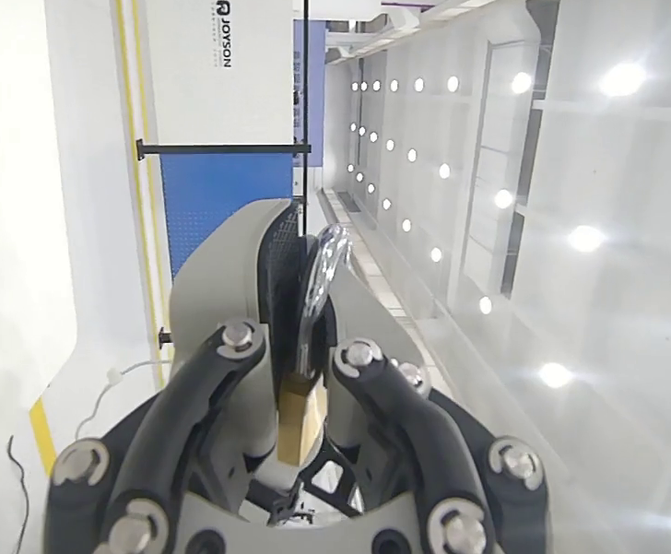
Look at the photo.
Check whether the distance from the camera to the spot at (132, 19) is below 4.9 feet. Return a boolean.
false

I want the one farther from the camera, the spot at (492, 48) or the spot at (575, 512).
The spot at (492, 48) is further.

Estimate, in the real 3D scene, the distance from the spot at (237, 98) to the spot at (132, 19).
My estimate is 2.6 feet.

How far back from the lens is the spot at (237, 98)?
It's roughly 9.3 feet from the lens.

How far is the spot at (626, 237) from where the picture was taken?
About 26.7 feet.

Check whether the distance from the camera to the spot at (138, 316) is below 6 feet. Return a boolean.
false

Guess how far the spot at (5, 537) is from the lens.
Its depth is about 4.9 feet.

